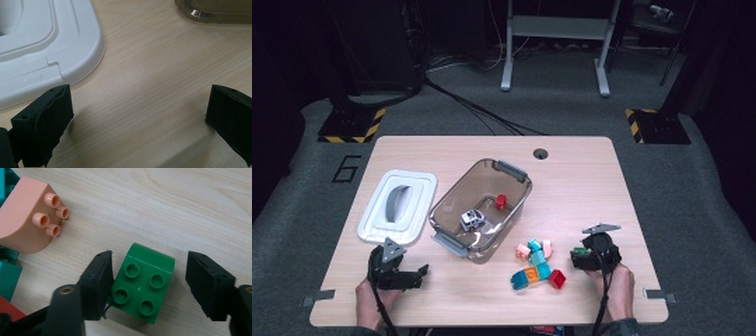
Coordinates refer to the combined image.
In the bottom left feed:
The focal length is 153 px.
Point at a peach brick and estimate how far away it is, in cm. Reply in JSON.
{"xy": [26, 220], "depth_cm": 9.3}
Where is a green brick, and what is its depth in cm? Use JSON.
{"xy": [144, 281], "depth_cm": 8.2}
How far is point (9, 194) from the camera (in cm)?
10.5
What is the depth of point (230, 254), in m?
0.120
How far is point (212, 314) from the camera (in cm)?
6.8
